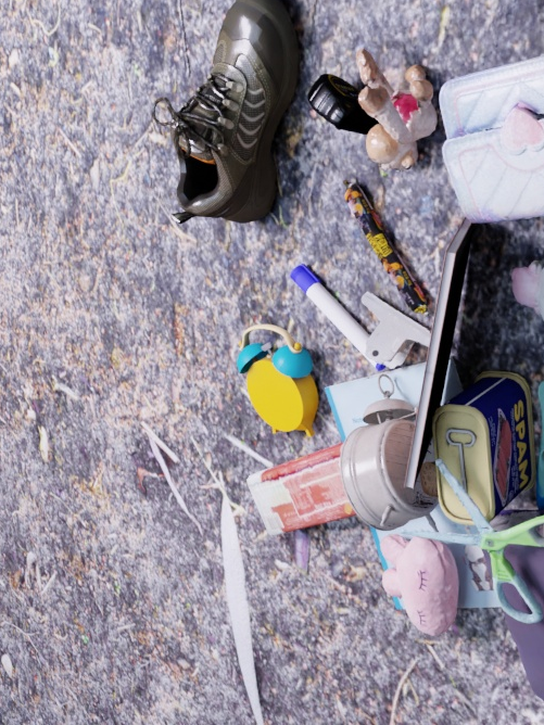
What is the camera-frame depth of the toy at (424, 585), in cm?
100.2
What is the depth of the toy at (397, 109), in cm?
88.5
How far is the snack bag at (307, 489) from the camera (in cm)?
107.4
